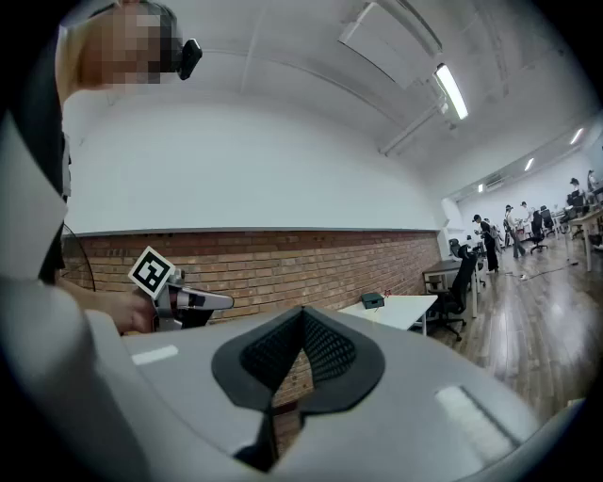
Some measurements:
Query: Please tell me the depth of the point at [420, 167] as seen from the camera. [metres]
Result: 2.553 m
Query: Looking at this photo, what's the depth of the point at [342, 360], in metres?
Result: 0.061 m
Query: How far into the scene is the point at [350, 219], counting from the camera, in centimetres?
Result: 121.9 cm
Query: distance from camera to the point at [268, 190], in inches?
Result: 38.1 in
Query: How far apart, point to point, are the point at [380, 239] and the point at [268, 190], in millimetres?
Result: 1313 mm
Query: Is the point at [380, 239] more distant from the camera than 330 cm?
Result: No
